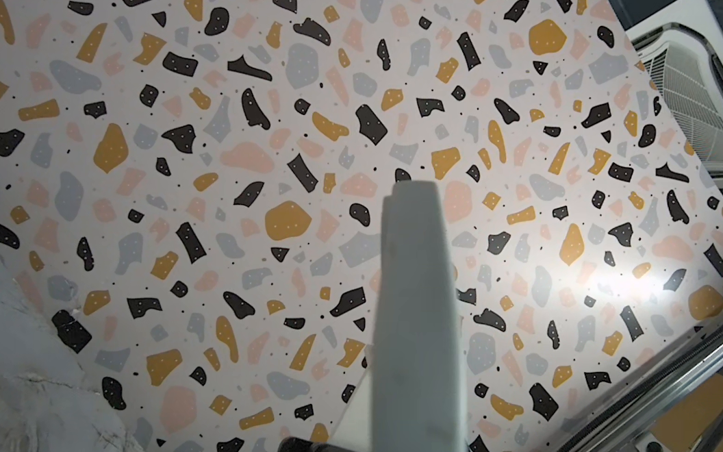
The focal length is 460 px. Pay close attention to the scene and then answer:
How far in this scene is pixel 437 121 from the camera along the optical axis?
0.716 metres

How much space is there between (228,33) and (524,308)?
600 millimetres

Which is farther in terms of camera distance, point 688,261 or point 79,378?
point 688,261

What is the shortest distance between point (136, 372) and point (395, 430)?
735mm

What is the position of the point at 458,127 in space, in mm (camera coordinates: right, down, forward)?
(158, -146, 718)

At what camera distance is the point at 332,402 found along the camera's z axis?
72.2 cm

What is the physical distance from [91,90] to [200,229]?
22.7 centimetres

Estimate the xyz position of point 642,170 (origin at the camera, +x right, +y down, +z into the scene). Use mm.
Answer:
(483, -88, 736)

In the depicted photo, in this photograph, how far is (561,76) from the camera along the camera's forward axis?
2.385ft

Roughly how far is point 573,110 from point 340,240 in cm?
43.3

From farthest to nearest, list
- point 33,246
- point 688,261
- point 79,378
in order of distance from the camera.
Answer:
point 688,261 → point 33,246 → point 79,378

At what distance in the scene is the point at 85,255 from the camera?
69.0 centimetres

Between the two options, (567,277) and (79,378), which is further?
(567,277)

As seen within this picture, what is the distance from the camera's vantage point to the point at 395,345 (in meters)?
0.063

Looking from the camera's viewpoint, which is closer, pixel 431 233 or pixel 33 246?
pixel 431 233

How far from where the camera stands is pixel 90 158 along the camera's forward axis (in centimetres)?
68.3

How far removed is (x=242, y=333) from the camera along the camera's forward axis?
71.0cm

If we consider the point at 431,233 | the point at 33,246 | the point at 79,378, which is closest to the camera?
the point at 431,233

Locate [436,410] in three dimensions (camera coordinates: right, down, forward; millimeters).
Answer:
(10, 22, 60)

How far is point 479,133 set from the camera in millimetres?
721

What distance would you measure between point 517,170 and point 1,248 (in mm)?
748

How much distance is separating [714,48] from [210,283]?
2.301 m

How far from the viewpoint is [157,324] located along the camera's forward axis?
2.300 ft
